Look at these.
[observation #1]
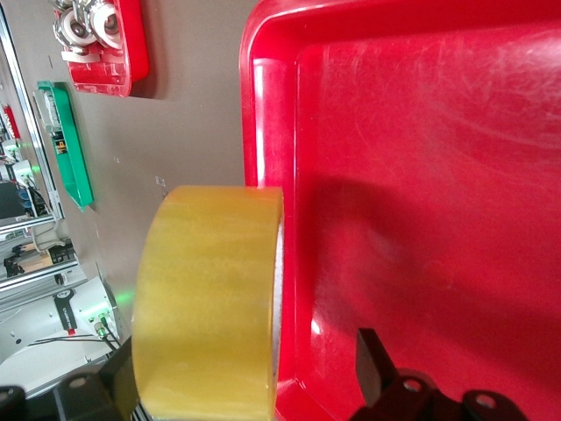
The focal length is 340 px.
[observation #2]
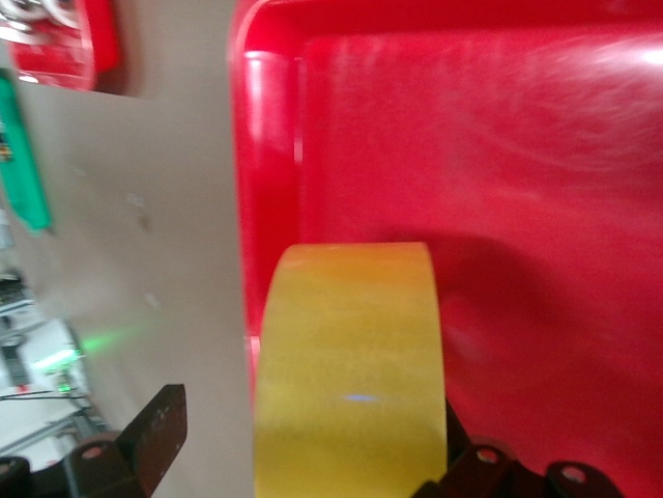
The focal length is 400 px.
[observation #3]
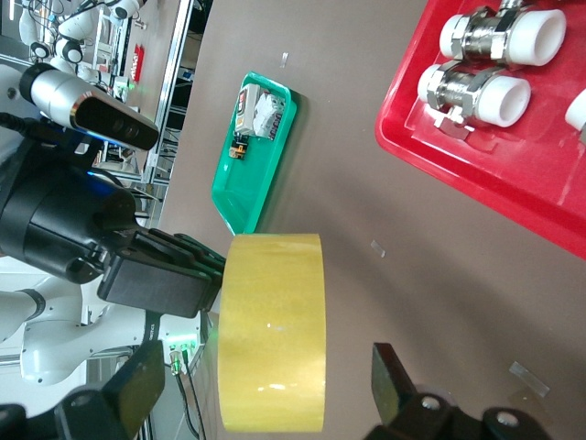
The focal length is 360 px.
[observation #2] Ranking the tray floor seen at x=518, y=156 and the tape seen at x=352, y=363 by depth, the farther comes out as the tray floor.
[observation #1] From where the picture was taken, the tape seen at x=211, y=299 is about 0.118 m away.
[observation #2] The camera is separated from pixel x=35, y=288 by 1.382 m.
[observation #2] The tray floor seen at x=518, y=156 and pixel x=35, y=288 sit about 1.668 m from each other.
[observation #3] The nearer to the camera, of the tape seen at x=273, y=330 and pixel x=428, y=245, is the tape seen at x=273, y=330.
